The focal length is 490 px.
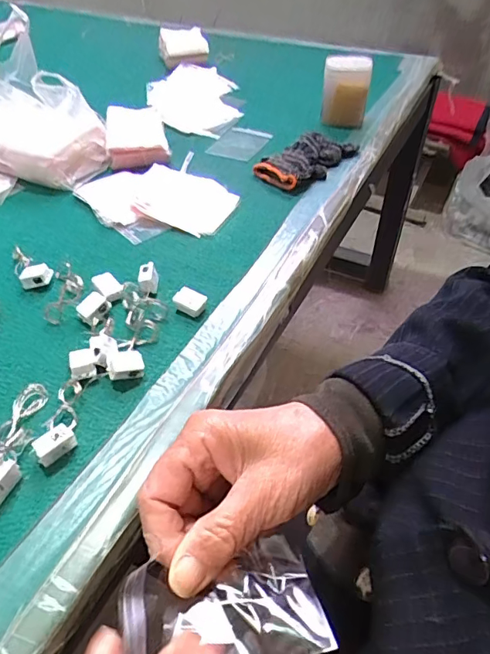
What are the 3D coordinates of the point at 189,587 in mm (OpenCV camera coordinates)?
(-24, 114, 213)

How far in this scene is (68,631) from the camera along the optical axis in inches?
11.37

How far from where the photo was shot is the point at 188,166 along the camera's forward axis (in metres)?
0.65

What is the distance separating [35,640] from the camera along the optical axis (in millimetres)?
275

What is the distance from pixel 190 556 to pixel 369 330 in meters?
1.08

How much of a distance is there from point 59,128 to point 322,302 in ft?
2.81

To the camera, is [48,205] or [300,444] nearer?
[300,444]

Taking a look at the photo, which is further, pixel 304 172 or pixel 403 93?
pixel 403 93

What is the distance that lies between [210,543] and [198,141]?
600 mm

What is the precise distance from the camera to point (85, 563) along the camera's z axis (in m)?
0.30

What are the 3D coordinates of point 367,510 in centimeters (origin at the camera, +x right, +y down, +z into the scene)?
(9.1, 13.6, 36.4)

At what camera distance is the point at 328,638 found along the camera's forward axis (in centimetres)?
20.3

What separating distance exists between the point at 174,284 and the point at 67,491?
0.22 meters

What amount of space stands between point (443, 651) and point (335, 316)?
111.9 cm

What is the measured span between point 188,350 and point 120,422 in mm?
87

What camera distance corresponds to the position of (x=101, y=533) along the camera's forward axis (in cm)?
31.6

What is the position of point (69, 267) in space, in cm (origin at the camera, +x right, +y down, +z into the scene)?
(-17.6, -6.0, 49.1)

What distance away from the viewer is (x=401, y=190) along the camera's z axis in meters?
1.12

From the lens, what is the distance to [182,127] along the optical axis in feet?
2.46

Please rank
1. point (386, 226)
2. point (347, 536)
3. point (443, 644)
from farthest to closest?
point (386, 226)
point (347, 536)
point (443, 644)

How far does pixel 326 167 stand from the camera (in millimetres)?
642

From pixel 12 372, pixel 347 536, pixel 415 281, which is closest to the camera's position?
pixel 347 536
